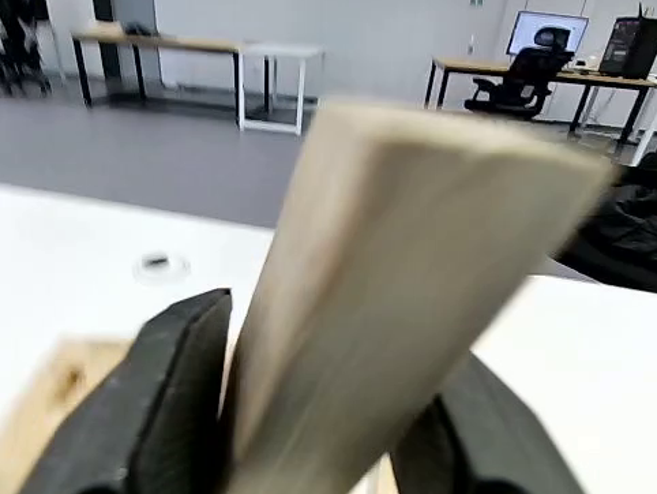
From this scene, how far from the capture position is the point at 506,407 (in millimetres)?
63

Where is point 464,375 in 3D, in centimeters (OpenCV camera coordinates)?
(2.2, 2.1, 6.7)

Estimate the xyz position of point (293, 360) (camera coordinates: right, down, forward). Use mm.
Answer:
(-5, 16, 57)

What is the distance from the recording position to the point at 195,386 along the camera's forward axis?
2.66 inches

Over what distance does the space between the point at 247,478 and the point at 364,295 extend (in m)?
0.037

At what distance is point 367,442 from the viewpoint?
2.50 inches

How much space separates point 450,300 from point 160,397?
0.043 m

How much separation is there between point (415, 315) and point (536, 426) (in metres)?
0.026

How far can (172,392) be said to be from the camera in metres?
0.059

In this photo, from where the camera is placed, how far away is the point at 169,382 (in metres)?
0.060

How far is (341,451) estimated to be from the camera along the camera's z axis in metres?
0.064

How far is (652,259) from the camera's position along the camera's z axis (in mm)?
1062

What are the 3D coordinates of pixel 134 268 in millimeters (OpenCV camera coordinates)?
(-199, 22, 417)

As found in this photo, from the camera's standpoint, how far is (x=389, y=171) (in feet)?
0.157

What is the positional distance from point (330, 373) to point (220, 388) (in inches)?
1.28

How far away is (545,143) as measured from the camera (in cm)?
4.9
